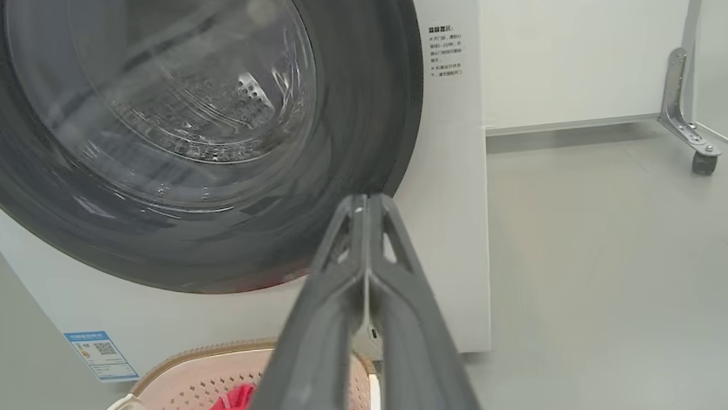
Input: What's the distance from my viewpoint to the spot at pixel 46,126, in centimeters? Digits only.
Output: 46.5
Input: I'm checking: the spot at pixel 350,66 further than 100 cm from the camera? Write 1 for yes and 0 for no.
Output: 0
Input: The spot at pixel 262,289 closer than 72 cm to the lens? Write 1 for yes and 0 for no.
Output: 1
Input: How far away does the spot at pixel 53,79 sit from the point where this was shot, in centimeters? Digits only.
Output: 45.4
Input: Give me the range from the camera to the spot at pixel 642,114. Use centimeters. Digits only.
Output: 103.2
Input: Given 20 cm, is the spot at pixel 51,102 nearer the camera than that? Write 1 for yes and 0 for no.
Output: 0
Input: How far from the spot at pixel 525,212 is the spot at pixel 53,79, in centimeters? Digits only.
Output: 84.1
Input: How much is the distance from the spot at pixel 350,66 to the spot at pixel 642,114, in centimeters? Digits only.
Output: 95.3
